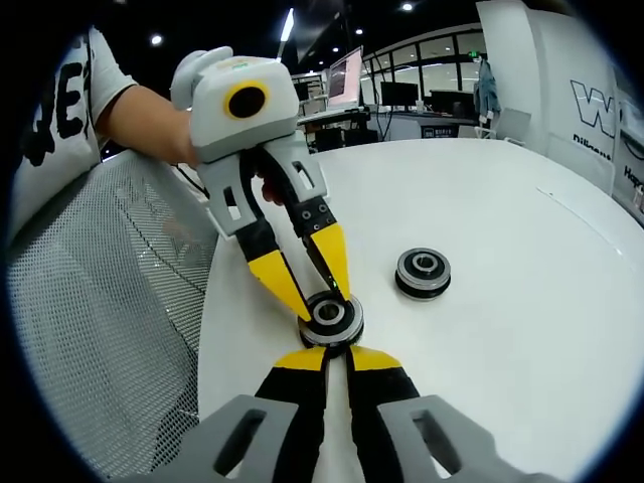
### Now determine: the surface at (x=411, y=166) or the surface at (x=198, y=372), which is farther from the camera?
surface at (x=411, y=166)

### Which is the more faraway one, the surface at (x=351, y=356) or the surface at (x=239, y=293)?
surface at (x=239, y=293)

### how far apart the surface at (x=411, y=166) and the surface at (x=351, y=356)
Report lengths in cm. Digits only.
38.9

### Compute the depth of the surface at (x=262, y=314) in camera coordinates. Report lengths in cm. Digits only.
15.5

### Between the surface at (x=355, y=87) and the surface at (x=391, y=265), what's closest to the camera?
surface at (x=391, y=265)

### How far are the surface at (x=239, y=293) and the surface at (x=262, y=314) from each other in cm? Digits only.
3.8

